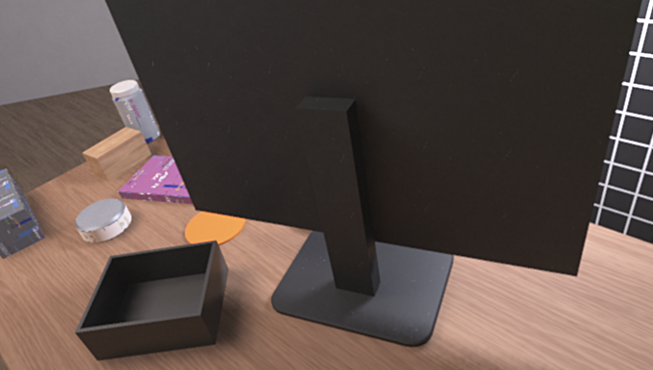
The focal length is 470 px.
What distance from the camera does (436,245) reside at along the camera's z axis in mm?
547

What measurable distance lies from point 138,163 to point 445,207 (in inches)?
28.70

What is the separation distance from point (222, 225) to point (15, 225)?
0.354 meters

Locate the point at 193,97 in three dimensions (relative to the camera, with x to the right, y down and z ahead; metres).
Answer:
(-0.155, -0.102, 0.558)

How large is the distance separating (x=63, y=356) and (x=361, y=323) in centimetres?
39.8

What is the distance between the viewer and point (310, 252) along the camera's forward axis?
69.4 cm

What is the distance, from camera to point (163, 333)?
58.5 centimetres

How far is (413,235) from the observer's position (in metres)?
0.551

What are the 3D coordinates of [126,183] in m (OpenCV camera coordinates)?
(-0.384, -0.003, 0.920)

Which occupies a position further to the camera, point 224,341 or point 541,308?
point 224,341

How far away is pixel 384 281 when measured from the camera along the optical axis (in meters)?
0.627

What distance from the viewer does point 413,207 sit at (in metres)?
0.525

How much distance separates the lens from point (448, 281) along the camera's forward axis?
619 millimetres

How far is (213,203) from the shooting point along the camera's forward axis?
670 mm

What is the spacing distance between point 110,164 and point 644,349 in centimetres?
92.8
